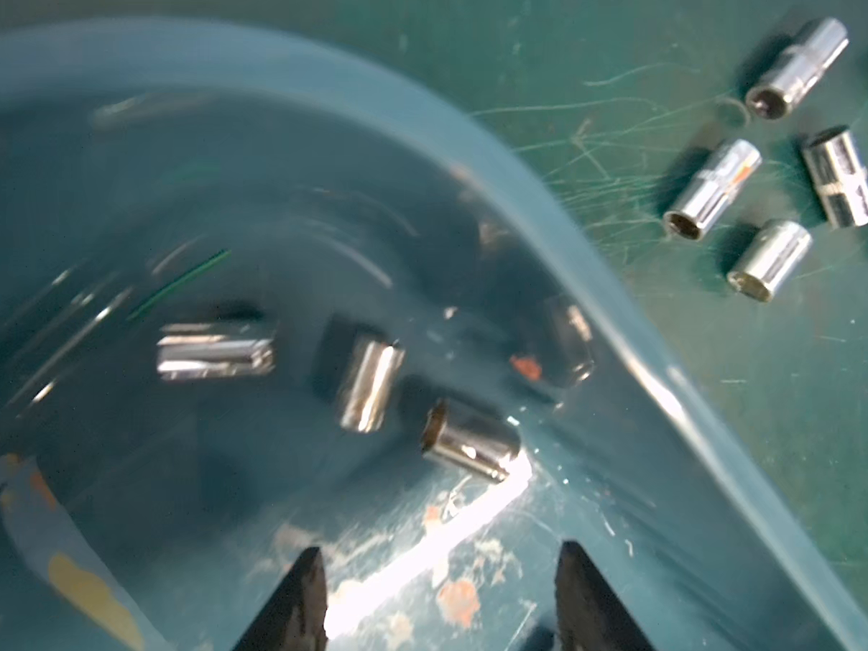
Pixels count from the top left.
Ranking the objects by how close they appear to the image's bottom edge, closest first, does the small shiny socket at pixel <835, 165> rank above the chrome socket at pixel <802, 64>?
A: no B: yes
B: yes
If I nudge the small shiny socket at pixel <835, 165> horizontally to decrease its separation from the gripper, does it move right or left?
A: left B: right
A: left
